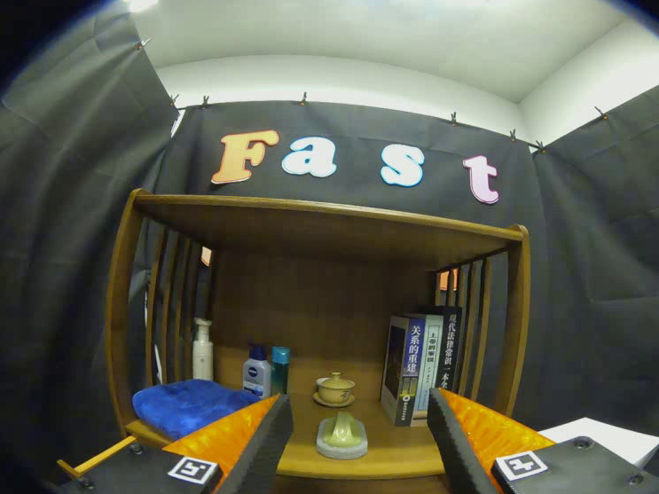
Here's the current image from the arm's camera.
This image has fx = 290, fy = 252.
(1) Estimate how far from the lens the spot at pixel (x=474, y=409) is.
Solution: 3.9 inches
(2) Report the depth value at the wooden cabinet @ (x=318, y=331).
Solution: 25.9 inches
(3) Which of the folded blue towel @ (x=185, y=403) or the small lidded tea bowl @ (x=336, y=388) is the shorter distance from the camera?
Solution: the folded blue towel
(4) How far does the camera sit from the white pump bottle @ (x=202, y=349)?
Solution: 21.5 inches
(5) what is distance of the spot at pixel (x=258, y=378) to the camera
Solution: 21.6 inches
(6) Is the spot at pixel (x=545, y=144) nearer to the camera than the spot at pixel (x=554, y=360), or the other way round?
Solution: the spot at pixel (x=554, y=360)
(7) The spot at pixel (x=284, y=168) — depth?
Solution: 46.5 inches
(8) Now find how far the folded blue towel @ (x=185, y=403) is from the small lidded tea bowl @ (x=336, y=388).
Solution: 12.5 inches
